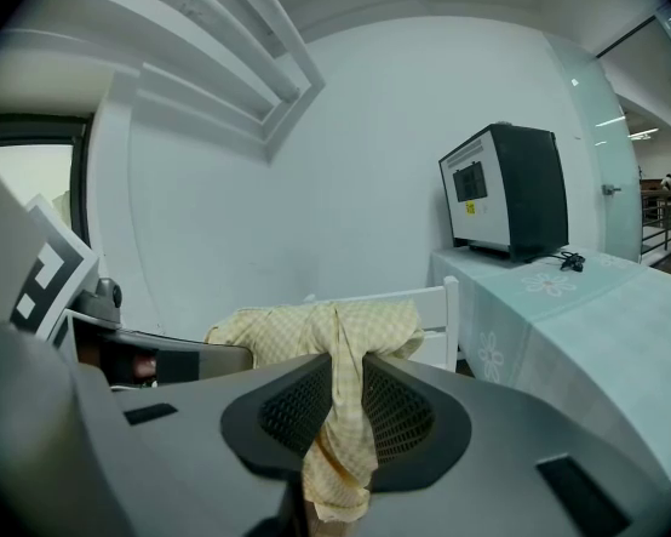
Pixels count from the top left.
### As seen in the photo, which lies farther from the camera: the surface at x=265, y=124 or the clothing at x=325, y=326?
The surface at x=265, y=124

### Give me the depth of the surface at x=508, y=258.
22 inches

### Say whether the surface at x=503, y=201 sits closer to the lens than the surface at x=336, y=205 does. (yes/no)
Yes

